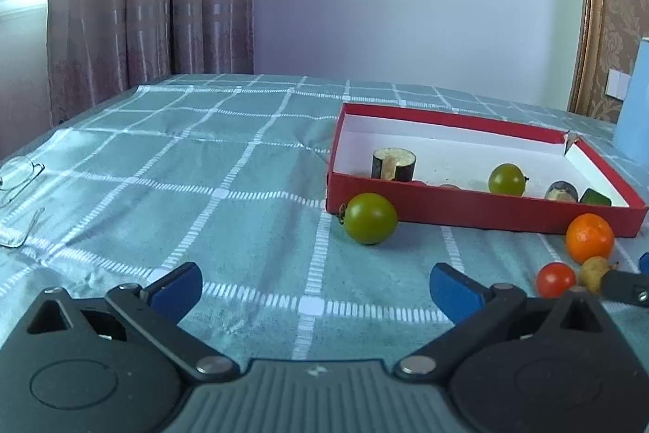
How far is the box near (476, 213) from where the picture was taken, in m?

0.239 m

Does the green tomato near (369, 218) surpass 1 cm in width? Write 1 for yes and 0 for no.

1

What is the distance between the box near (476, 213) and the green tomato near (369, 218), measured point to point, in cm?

8.8 cm

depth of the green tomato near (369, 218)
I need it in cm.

21.7 cm

